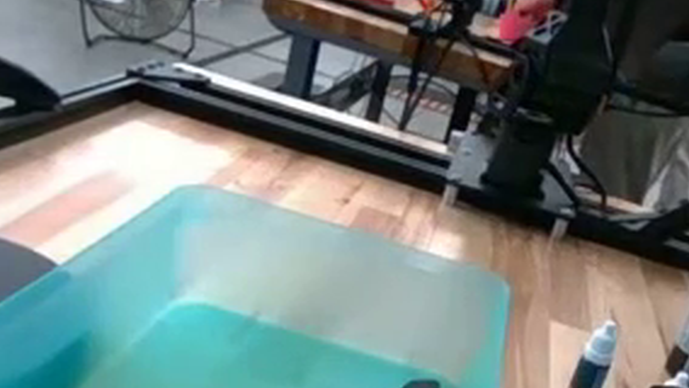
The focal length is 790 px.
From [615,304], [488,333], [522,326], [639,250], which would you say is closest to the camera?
[488,333]

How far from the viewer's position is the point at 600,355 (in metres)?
0.461

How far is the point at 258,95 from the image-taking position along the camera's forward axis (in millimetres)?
852

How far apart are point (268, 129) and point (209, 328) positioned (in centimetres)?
38.1

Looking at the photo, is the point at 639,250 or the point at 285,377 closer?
the point at 285,377

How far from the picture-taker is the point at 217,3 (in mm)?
4017

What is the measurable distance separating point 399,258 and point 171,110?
0.445m

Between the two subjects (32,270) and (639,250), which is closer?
(32,270)

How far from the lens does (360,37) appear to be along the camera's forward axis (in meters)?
1.126

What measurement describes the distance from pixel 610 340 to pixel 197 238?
0.824 feet

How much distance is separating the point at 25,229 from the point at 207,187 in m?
0.143

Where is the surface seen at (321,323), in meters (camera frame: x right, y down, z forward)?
(-0.012, 0.076, 0.462)

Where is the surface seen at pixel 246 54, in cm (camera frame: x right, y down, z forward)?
(-38.3, -56.5, 345.8)

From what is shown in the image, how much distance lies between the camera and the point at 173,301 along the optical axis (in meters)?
0.462

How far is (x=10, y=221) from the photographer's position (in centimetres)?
52.9

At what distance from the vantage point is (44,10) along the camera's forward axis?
3.481m

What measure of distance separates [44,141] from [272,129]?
0.690 ft

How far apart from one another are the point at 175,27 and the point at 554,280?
3090 mm

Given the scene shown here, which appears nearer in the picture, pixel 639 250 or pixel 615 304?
pixel 615 304

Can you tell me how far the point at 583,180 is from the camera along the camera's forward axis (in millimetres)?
778

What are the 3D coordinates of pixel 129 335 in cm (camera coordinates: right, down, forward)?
(-10.6, 7.3, 41.5)

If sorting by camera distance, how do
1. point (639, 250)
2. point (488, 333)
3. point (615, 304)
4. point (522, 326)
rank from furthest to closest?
point (639, 250), point (615, 304), point (522, 326), point (488, 333)

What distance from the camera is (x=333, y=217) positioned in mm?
660
